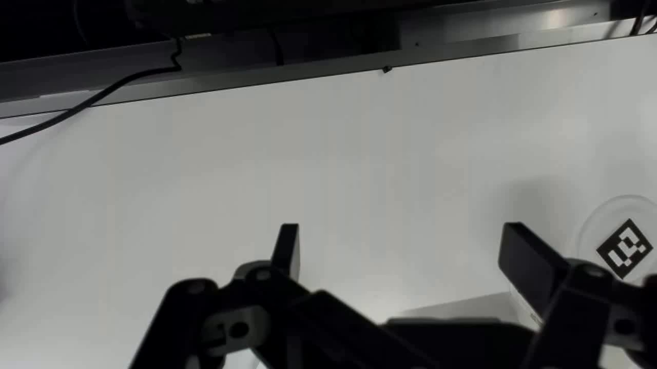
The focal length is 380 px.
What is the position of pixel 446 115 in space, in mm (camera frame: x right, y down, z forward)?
(127, -79, 414)

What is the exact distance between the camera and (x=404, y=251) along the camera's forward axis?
0.435m

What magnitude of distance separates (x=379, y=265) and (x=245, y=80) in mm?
252

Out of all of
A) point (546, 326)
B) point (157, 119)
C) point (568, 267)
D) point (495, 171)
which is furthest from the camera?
point (495, 171)

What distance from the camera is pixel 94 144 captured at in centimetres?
39.0

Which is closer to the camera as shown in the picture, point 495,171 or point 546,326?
point 546,326

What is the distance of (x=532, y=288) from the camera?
0.136m

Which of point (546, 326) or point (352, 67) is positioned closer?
point (546, 326)

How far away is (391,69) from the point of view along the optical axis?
0.403 meters

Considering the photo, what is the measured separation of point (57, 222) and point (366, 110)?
0.350 m

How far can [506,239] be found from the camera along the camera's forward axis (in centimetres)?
15.6

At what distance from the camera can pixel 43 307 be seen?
0.412m

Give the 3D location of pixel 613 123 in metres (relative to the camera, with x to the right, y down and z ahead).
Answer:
(0.321, -0.072, 0.429)

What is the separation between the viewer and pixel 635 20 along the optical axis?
42.1 cm

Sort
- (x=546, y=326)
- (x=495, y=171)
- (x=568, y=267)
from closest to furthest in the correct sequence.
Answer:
(x=546, y=326) < (x=568, y=267) < (x=495, y=171)

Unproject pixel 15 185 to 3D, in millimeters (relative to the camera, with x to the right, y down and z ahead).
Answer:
(-327, -1, 390)

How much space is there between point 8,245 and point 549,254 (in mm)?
498

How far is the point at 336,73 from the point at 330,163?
97mm

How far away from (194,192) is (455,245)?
0.299 m

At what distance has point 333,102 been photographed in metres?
0.402

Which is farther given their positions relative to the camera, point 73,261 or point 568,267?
point 73,261

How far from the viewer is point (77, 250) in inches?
15.98

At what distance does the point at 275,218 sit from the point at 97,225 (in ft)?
0.621
